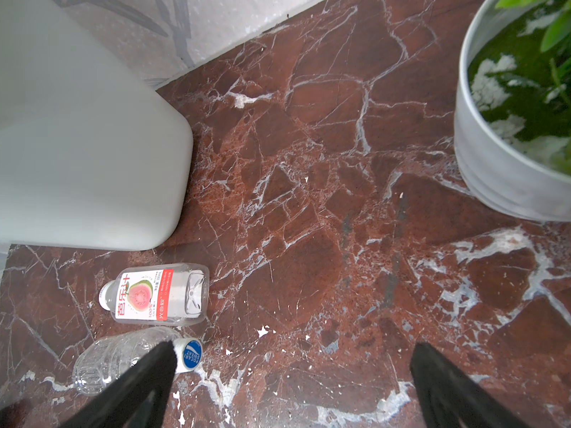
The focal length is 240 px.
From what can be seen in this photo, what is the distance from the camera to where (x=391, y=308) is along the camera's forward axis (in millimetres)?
212

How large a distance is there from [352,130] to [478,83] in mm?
130

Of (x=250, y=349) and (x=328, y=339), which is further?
(x=250, y=349)

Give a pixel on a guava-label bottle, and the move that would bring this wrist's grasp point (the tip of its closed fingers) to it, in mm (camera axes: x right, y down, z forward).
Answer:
(156, 294), offset (-146, 35, 182)

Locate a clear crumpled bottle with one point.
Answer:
(120, 359)

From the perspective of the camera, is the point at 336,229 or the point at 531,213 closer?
the point at 531,213

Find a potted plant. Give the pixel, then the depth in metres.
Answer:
(505,167), 0.115 metres

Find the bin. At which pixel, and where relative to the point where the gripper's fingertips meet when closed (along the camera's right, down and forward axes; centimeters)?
(49, 148), offset (-20.0, -10.3, 11.4)

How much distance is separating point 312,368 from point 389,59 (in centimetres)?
31.6

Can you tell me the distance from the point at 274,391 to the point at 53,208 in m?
0.263

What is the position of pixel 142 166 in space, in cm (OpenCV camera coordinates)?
(-16.6, -5.1, 28.5)

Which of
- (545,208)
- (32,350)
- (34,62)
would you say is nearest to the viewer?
(545,208)

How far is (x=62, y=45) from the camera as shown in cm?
21.5

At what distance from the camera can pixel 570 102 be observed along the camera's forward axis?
0.119 meters

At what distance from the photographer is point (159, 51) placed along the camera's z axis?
1.422 ft

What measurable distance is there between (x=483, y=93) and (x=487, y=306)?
14.7 centimetres

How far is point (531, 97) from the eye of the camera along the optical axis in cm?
12.8

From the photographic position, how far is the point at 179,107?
0.417 meters

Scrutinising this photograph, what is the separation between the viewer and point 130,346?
0.858ft

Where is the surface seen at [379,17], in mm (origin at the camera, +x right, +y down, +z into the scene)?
(112, -218, 284)

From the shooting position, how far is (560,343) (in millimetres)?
163
